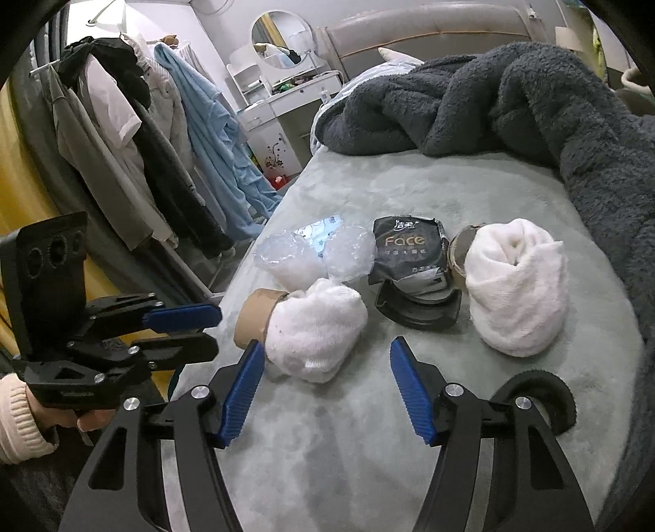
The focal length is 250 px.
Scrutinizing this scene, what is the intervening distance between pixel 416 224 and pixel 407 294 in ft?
0.22

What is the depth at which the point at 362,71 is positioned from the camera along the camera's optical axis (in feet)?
3.89

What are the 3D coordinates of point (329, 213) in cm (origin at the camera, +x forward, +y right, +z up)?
(29.4, 0.3, 7.4)

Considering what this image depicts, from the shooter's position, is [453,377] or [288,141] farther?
[288,141]

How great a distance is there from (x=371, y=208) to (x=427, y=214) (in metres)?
0.07

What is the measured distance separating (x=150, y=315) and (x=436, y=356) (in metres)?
0.19

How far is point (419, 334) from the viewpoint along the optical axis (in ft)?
0.47

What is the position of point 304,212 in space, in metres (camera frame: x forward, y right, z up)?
(0.327, -0.030, 0.084)

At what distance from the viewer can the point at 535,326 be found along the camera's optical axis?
8.2 centimetres

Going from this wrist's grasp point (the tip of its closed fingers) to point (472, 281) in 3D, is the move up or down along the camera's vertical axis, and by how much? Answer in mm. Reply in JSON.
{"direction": "up", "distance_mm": 34}

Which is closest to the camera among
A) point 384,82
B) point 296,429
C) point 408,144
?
point 296,429

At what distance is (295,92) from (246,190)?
0.74 meters

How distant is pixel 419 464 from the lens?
0.287 feet

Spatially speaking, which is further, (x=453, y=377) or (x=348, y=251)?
(x=348, y=251)

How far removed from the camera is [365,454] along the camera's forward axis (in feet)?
0.33

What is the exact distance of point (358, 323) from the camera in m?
0.14

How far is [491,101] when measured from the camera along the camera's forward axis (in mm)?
205

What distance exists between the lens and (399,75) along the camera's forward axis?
0.993 feet

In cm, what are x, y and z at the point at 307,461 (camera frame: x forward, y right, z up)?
(10.7, -1.1, -9.9)

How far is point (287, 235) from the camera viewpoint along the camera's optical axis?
0.531 feet

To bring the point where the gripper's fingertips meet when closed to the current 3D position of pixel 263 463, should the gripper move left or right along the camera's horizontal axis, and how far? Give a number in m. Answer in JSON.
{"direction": "left", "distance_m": 0.038}

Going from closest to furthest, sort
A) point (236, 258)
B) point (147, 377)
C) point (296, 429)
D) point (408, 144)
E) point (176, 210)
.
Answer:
point (147, 377) → point (296, 429) → point (408, 144) → point (176, 210) → point (236, 258)

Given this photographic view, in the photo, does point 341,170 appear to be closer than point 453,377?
No

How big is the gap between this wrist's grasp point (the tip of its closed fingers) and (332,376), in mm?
23

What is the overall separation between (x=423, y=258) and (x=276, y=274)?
0.10 metres

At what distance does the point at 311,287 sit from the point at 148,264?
93.6cm

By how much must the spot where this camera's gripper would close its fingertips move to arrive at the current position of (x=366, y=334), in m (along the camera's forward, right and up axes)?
(0.028, 0.024, -0.002)
